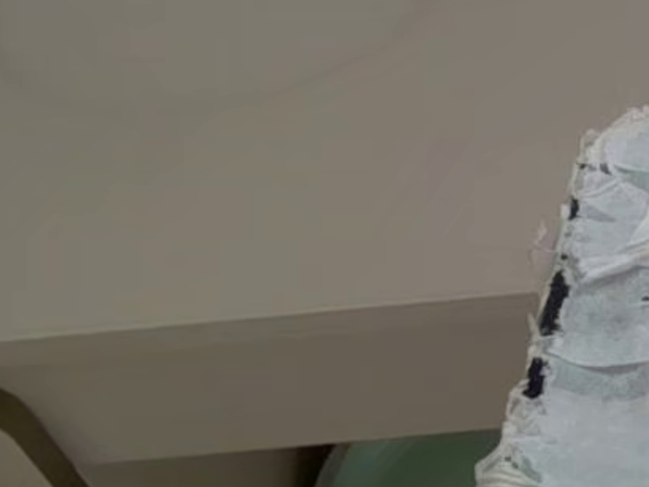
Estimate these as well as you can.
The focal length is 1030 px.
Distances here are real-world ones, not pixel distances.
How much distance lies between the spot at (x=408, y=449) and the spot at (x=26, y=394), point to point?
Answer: About 0.431 m apart.
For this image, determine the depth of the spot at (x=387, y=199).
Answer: 0.414 m or so.
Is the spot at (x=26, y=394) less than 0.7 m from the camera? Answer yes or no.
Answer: Yes
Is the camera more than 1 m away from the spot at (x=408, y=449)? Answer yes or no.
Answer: No
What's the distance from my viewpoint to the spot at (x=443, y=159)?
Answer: Looks like 0.423 m.
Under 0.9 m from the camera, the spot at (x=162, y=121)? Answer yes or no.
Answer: Yes
